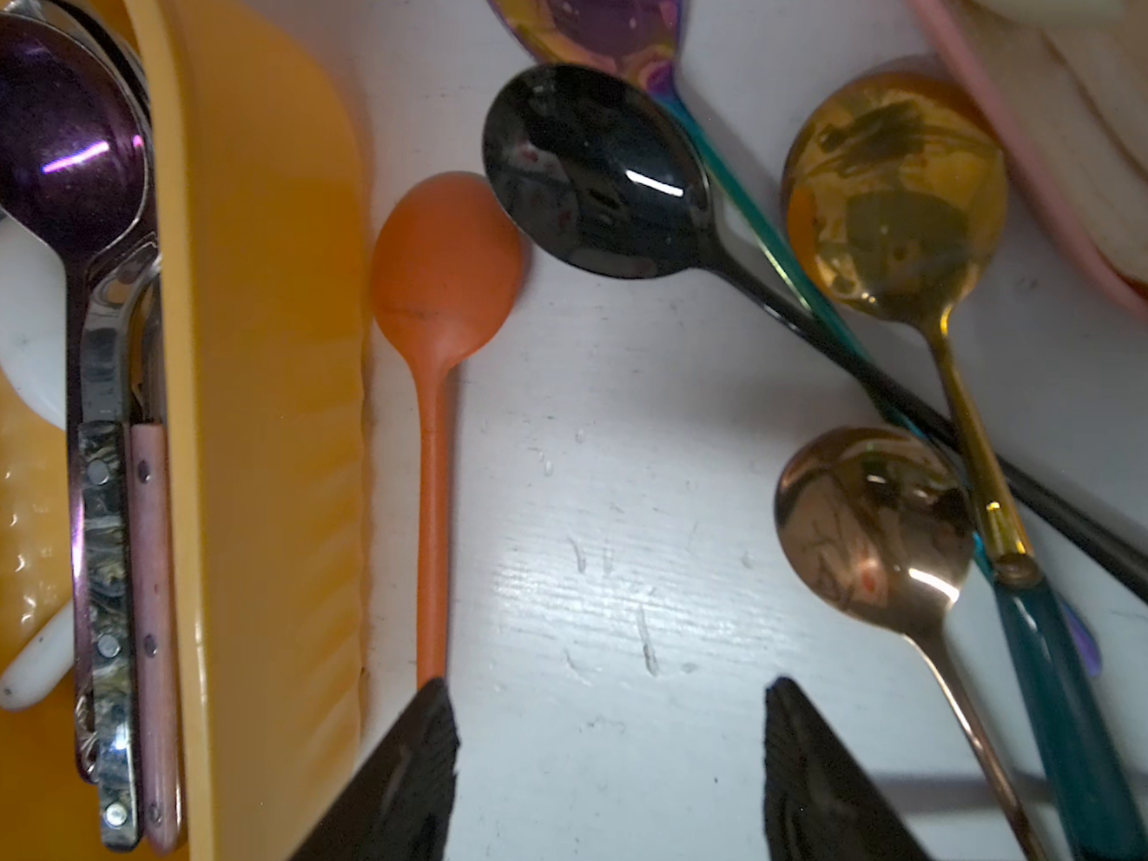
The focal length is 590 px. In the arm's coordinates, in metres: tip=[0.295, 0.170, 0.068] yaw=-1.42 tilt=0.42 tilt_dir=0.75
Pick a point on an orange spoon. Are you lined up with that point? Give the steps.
Orange spoon: at (445, 264)
Spot straight below the gripper: (656, 560)
Gap right in the picture ~ -0.049 m
Gap up in the picture ~ 0.069 m
Picture right, in the arm's axes = (cos(yaw), sin(yaw)) = (cos(-1.42), sin(-1.42)) = (0.150, -0.989)
Picture up, in the arm's axes = (-sin(yaw), cos(yaw)) = (0.989, 0.150)
Move = gap right * picture right + gap up * picture up = -0.049 * (0.150, -0.989) + 0.069 * (0.989, 0.150) = (0.061, 0.059) m
Goal = tip + move = (0.295, 0.170) + (0.061, 0.059) = (0.356, 0.229) m
Length of the move = sqrt(0.061**2 + 0.059**2) = 0.085 m
Lined up (within 0.02 m)? 0.085 >= 0.02, so no
